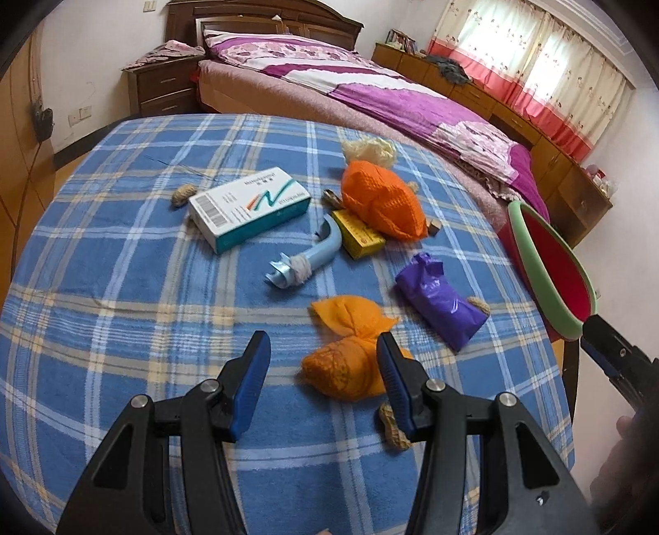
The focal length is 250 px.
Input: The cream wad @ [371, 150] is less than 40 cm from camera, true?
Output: Yes
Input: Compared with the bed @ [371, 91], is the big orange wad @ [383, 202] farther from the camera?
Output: No
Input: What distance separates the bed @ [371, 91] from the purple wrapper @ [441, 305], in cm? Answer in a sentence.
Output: From the bed @ [371, 91] to the purple wrapper @ [441, 305] it is 96.7 cm.
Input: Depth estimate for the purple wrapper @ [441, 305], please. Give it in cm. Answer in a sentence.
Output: The purple wrapper @ [441, 305] appears at a camera distance of 16.9 cm.
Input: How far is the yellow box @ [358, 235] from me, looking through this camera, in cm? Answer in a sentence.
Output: Relative to the camera, the yellow box @ [358, 235] sits at a depth of 19.3 cm.
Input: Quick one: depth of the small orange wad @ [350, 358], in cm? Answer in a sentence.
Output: Seen from the camera, the small orange wad @ [350, 358] lies at a depth of 12.3 cm.
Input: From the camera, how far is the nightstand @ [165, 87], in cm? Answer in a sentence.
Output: The nightstand @ [165, 87] lies at roughly 96.5 cm from the camera.
